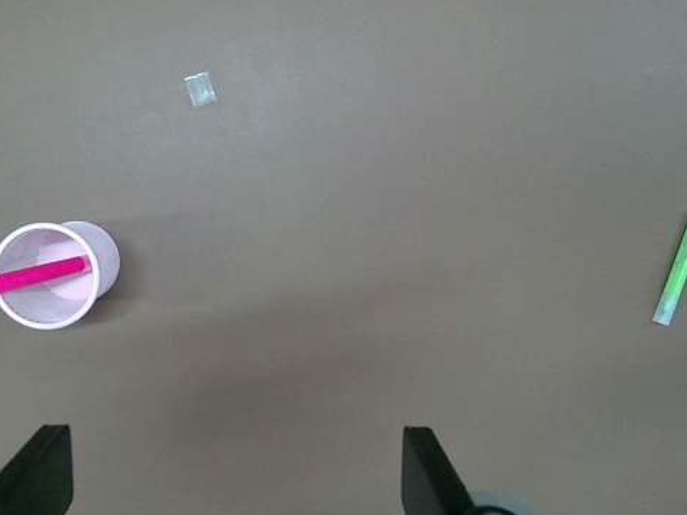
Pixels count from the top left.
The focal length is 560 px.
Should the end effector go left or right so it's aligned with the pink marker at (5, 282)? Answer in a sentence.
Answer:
For alignment with the pink marker at (5, 282), the direction of travel is left.
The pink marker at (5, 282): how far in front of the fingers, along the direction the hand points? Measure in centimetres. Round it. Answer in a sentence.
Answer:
Counting only the direction the gripper points, the pink marker at (5, 282) is ahead of the jaw tips by 29 cm.
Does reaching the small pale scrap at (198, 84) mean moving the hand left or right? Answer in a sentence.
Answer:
Horizontally, the small pale scrap at (198, 84) is offset from the gripper to the left.
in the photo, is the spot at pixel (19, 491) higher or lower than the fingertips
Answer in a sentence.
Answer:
In the photo, the spot at pixel (19, 491) appears lower than the fingertips.
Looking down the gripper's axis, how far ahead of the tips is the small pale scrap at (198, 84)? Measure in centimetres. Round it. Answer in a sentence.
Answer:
The axial distance from the jaws to the small pale scrap at (198, 84) is 41 cm.
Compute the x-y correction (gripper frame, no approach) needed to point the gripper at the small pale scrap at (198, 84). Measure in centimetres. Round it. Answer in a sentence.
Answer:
The sideways and vertical offset from the gripper's axis to the small pale scrap at (198, 84) is 7 cm left and 17 cm up.
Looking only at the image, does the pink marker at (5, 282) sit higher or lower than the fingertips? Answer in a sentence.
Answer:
In the image, the pink marker at (5, 282) appears higher than the fingertips.
